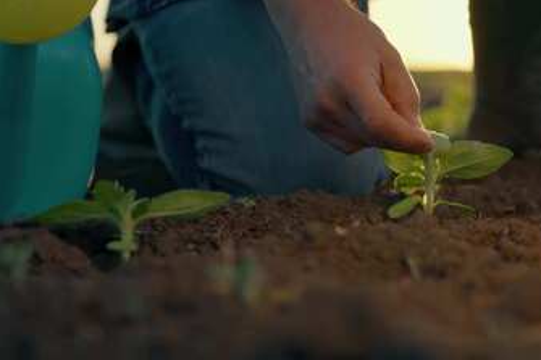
Prompt: Is the point at (301,10) farther from the camera than the point at (260,28)? Return a boolean.
Response: false

Prompt: the depth at the point at (89,117), in m? No need to be exact.
Response: about 1.5 m

Prompt: Judging from the image, how far is the point at (301,10) from the young sprout at pixel (130,210), in m? No need to be exact.
Response: about 0.2 m

Prompt: Guess how far the point at (12,175) is from the lens. Answer in m. No need to be exact.
Response: about 1.4 m

Prompt: the depth at the green leaf at pixel (181,204), in m? No need to be exact.
Response: about 1.3 m

Prompt: What's the camera depth reading for the young sprout at pixel (130,210), in m? No need to be exact.
Response: about 1.2 m

